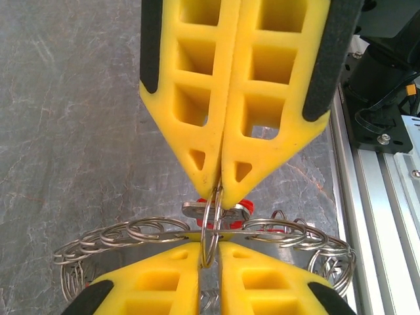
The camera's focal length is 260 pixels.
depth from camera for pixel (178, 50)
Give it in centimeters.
6.7 centimetres
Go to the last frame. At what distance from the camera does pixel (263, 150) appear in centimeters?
6.6 centimetres
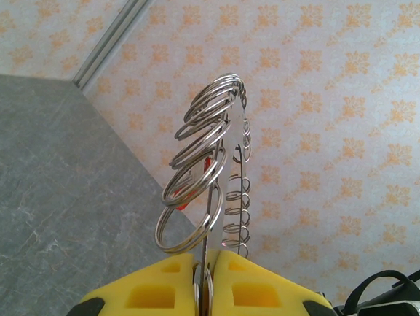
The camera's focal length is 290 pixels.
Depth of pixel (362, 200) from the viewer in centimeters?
68.1 centimetres
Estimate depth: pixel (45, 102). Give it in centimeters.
62.4 centimetres
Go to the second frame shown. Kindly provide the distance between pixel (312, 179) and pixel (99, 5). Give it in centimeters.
65.7 centimetres
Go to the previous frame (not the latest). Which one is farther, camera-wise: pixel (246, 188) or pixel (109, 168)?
Pixel (109, 168)
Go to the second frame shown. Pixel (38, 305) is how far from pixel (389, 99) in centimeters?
73.4 centimetres
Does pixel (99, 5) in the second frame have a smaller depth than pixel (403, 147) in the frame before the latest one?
No
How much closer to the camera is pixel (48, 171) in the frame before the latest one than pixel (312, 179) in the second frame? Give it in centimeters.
42.8 centimetres
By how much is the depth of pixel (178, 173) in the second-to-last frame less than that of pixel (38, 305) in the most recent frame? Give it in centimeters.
6.7 centimetres
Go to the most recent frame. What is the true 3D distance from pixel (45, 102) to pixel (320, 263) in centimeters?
76.7 centimetres
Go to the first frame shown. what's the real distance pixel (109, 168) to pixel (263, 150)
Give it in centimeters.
24.7 centimetres
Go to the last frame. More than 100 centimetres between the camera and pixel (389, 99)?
No
